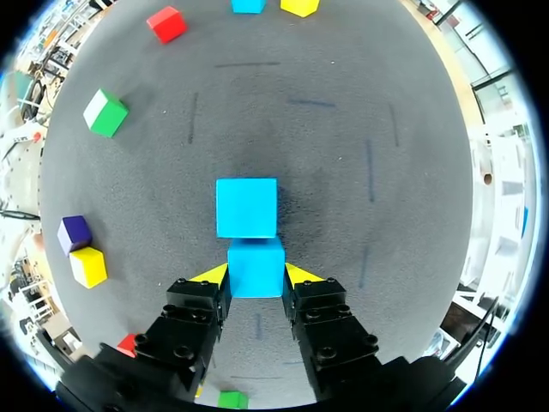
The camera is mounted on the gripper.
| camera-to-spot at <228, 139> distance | 4.5 inches |
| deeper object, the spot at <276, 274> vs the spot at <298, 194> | the spot at <298, 194> |
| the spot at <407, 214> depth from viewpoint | 4.5 inches |
